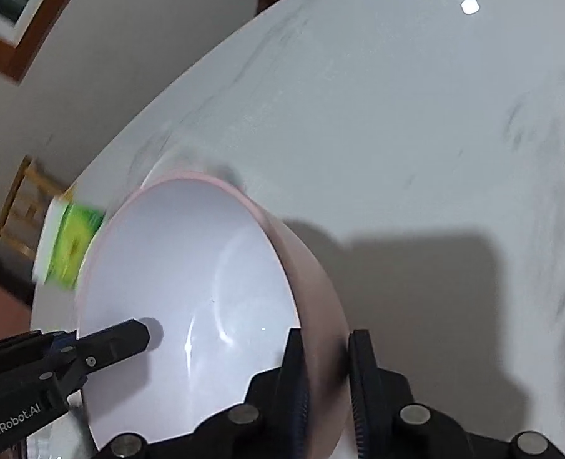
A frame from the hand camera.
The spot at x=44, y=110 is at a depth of 121.7cm.
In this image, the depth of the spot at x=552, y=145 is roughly 17.3cm.
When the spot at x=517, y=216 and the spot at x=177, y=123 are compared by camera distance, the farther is the spot at x=177, y=123.
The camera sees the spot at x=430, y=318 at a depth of 19.2cm.
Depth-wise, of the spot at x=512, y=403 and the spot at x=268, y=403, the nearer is the spot at x=268, y=403.
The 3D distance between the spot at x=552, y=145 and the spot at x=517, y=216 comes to 4.9cm.
